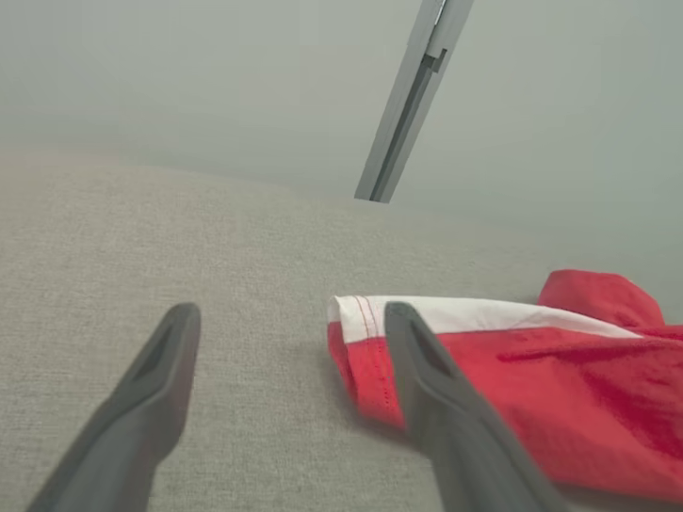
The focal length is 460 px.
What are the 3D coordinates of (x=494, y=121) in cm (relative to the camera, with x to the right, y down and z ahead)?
(24.3, -21.5, 78.1)

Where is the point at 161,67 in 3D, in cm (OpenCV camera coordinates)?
(-25.0, -26.3, 63.6)

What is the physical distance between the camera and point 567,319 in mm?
252

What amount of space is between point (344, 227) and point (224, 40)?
0.40 meters

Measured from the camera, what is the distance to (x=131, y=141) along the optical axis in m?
0.68

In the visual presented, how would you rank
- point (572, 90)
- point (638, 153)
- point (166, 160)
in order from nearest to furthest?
point (166, 160)
point (572, 90)
point (638, 153)

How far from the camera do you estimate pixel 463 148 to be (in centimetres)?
79.7

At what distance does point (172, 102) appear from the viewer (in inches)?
26.08

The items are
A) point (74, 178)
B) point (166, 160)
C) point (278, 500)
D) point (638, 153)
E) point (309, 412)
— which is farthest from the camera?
point (638, 153)

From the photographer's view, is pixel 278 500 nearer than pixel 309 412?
Yes

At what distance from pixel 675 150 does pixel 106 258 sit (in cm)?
96.6

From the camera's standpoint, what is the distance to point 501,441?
70 millimetres

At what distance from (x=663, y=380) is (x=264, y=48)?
603 mm

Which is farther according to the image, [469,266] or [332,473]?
[469,266]

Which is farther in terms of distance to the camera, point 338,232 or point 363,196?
point 363,196

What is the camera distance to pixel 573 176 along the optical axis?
2.833 ft

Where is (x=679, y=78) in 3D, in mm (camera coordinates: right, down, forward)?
(545, -287, 795)

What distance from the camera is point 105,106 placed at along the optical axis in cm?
64.7

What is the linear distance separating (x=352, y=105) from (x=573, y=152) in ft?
1.32

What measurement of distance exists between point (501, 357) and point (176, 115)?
1.965 ft

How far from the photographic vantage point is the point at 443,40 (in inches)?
27.64

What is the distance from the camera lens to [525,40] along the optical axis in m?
0.72

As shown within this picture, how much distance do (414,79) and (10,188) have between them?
587 millimetres
